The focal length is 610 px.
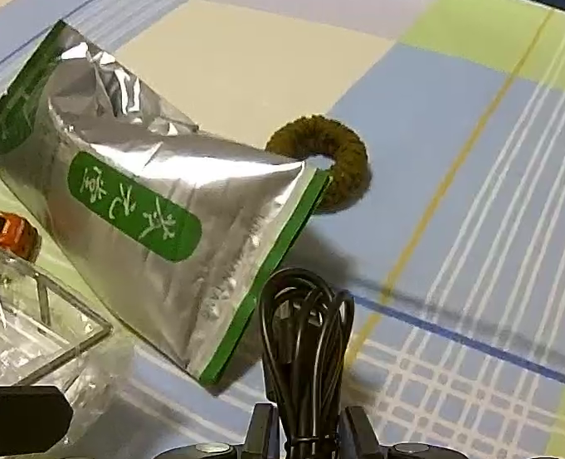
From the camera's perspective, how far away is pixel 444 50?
33.6cm

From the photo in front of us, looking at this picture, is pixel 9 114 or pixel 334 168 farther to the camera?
pixel 9 114

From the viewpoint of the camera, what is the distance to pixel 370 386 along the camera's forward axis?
0.204 meters

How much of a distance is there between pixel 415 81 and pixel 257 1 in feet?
0.432

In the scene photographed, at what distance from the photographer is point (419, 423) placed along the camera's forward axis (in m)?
0.193

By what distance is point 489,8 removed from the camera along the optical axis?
1.215ft

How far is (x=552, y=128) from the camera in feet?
0.944

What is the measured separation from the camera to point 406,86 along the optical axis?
1.031 feet

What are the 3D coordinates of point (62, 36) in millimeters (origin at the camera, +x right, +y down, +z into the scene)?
(-112, -99, 292)

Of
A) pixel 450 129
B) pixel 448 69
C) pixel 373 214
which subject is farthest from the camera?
pixel 448 69

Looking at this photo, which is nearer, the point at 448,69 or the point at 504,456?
the point at 504,456

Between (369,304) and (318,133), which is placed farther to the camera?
(318,133)

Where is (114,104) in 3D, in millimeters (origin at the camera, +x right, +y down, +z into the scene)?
(-79, -60, 283)

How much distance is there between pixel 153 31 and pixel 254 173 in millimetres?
201

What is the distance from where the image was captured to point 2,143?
0.284 meters

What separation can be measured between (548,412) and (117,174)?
0.570 feet

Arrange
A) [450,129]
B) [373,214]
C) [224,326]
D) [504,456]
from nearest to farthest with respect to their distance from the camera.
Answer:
[504,456], [224,326], [373,214], [450,129]

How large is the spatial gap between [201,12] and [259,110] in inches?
4.54

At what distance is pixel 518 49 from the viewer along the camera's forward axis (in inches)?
13.23

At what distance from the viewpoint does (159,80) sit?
0.332 m

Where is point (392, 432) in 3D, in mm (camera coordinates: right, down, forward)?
(35, 66, 192)

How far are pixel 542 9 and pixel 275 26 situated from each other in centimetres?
17.7

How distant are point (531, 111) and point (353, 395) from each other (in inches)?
7.17
